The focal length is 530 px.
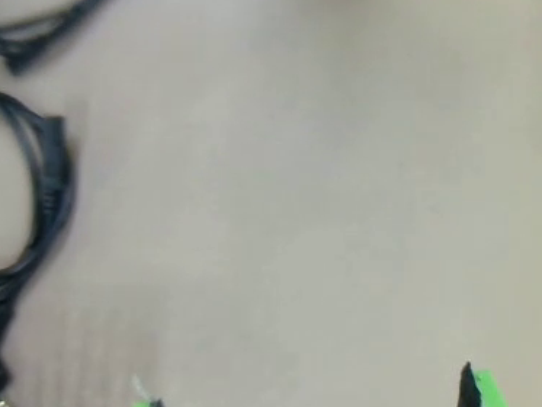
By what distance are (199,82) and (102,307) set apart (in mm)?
156

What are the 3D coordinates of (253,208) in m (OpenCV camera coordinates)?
(-0.011, 0.003, 0.321)

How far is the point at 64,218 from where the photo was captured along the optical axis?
322mm

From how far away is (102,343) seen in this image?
31.3 centimetres

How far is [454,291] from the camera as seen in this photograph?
11.98 inches

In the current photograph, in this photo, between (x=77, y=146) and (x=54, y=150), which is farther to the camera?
(x=77, y=146)

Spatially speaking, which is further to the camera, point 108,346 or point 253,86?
point 253,86

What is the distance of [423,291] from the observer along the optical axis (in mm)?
306

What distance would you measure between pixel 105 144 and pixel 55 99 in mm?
54

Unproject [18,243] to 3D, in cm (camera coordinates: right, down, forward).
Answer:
(-17.1, 2.3, 32.8)

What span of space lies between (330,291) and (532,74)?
7.97 inches

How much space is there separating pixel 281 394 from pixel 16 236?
7.99 inches

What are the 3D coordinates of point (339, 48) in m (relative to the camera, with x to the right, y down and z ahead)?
(0.043, -0.102, 0.335)

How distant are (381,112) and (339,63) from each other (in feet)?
0.140

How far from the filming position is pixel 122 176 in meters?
0.330

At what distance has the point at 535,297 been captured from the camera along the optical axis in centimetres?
30.0

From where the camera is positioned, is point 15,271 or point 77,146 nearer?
point 15,271

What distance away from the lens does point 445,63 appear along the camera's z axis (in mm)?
329

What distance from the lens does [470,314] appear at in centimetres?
30.1

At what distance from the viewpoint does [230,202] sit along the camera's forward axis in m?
0.322

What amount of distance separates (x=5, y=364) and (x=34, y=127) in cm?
16.0
